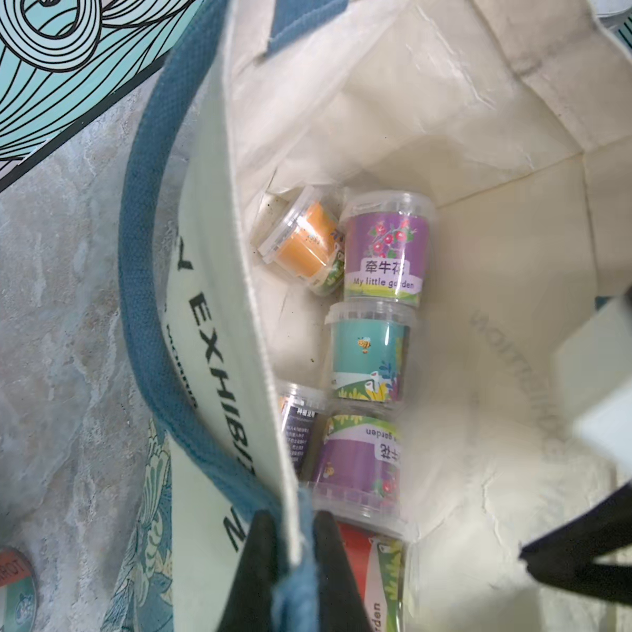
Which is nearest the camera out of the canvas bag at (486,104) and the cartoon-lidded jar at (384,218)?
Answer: The canvas bag, I think.
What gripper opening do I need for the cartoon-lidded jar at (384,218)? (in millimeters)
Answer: 57 millimeters
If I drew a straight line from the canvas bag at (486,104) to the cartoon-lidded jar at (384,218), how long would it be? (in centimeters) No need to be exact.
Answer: Somewhere around 8 centimeters.
